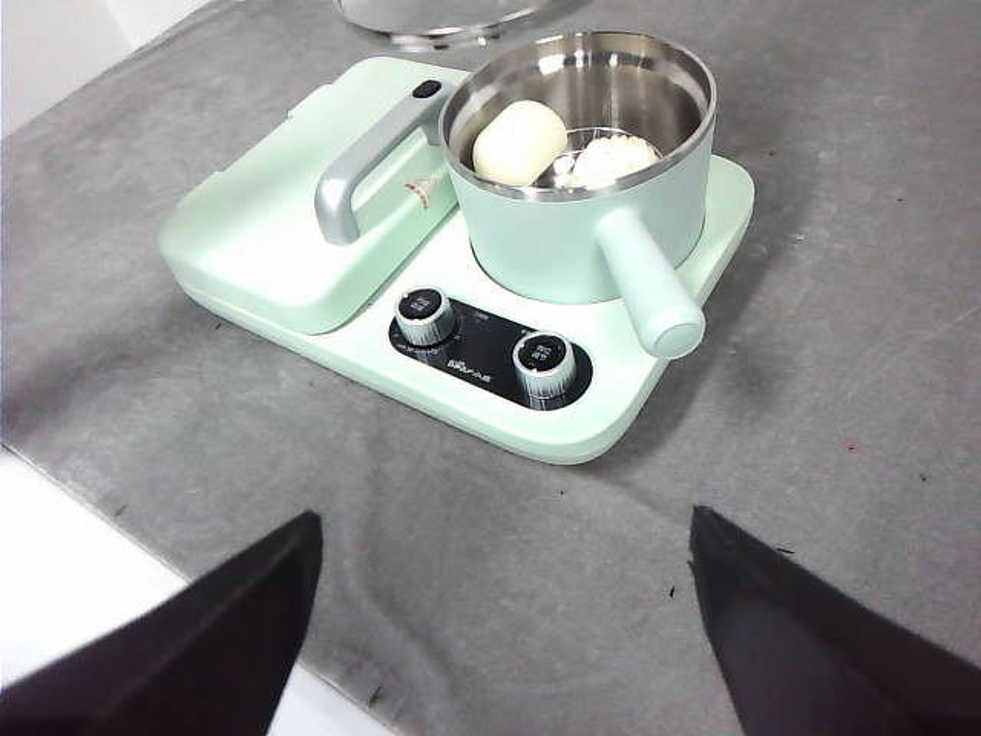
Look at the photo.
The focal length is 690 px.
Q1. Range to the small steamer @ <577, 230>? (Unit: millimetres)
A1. 369 millimetres

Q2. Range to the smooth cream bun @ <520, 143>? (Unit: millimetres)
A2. 418 millimetres

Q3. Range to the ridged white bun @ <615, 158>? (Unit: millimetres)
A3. 396 millimetres

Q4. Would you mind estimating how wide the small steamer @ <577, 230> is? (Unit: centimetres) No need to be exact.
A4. 14 centimetres

